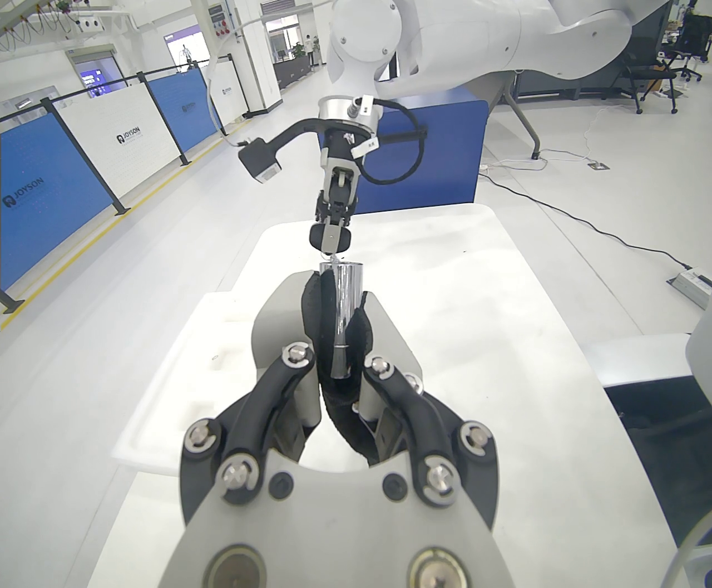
Check the photo: how much farther is the spot at <418, 321> than the lock located at <345, 284>?
Something like 0.31 metres.

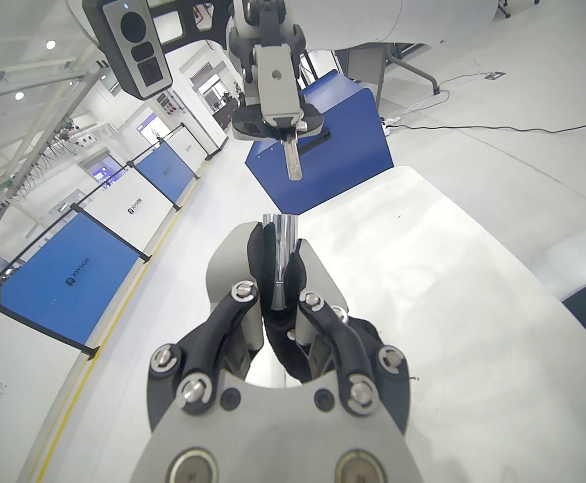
Check the photo: how much farther is the spot at <413, 336> than the lock located at <283, 255>?
Something like 0.21 metres.

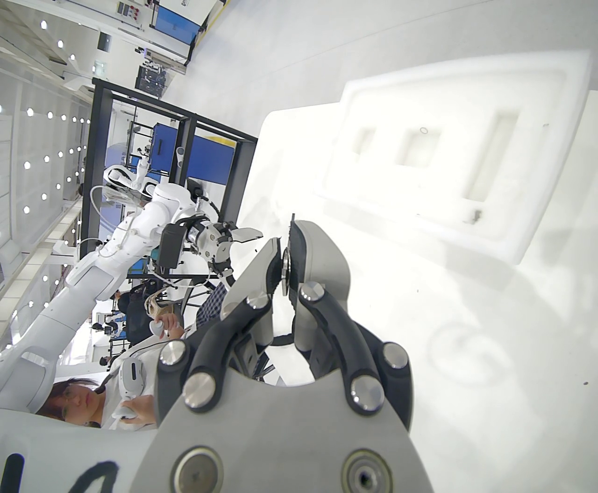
Check the photo: how much farther is the spot at <128, 6> than the spot at <323, 34>?
Something like 2.56 metres.

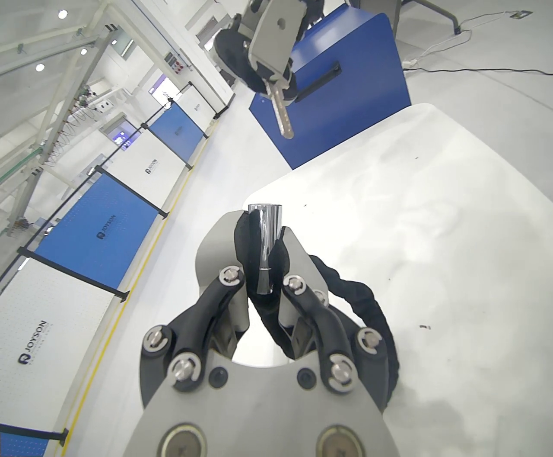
Check the photo: how much farther is the spot at <110, 191> than the lock located at <266, 243>?
Something like 2.74 metres.

